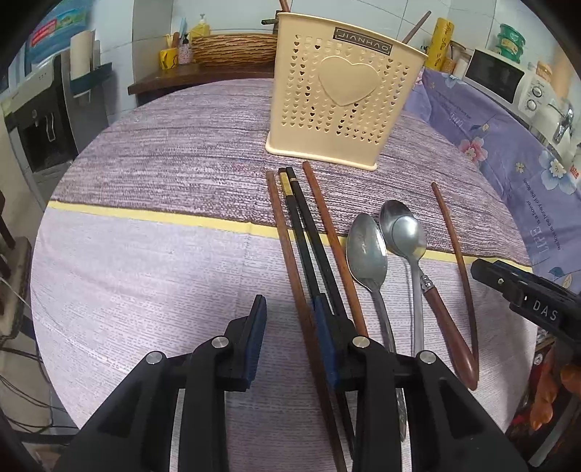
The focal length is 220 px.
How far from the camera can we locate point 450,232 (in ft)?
0.658

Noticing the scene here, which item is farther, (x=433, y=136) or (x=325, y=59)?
(x=433, y=136)

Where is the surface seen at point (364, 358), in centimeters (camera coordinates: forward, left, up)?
(6.6, -2.5, -3.9)

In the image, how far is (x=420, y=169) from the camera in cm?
27.4

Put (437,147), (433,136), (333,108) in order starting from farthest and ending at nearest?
(433,136) > (437,147) > (333,108)

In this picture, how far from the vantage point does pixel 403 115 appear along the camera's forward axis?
1.446 feet

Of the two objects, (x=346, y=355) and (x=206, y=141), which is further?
(x=206, y=141)

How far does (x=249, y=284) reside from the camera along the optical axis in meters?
0.137

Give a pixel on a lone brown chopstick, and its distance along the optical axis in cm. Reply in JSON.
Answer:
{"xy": [461, 267], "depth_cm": 17.1}

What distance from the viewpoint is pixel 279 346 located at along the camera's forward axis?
116 millimetres

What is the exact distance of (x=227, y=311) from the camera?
124 mm

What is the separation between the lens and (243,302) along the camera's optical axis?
0.129 meters

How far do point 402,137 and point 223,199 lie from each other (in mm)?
352

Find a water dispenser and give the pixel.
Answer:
(44, 120)

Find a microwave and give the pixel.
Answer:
(497, 76)

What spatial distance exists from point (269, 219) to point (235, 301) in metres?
0.072

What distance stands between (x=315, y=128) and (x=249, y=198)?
0.336 feet

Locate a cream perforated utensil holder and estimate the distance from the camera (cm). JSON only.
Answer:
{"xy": [338, 98], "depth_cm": 17.4}

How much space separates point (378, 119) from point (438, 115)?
896 millimetres

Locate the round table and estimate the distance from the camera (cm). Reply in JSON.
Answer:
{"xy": [163, 174], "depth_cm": 18.9}

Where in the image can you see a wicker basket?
(232, 48)

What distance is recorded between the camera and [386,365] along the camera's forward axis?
2.39 inches

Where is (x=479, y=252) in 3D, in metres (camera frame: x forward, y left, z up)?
(0.192, -0.221, -0.010)
